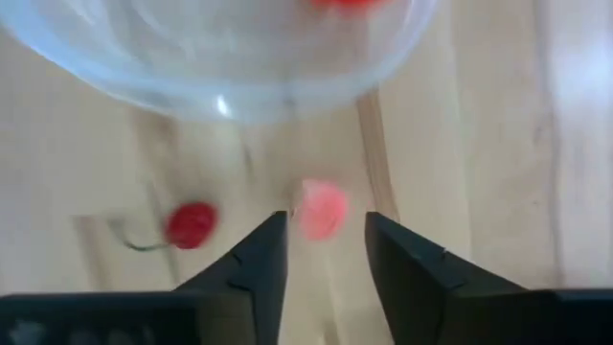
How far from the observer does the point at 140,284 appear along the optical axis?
0.583ft

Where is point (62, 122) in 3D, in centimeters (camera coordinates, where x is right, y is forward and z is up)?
(-12.6, 16.1, 2.7)

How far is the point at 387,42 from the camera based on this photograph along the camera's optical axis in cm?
16.5

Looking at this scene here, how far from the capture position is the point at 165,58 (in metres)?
0.158

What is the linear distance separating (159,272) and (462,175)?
0.183 meters

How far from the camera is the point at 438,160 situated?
177 mm

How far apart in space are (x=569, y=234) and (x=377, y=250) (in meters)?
0.171

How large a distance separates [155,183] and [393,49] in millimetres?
147

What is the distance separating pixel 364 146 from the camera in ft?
0.568

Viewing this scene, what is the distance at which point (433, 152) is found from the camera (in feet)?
0.578

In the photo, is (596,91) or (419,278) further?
(596,91)

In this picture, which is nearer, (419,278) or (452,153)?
(419,278)

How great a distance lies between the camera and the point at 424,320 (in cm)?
6.7

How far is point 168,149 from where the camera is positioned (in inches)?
6.56

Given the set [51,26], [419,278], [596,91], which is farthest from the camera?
[596,91]

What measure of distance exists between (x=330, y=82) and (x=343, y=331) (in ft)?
0.483

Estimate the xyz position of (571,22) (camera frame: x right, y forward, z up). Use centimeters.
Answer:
(14.6, 16.9, 8.2)
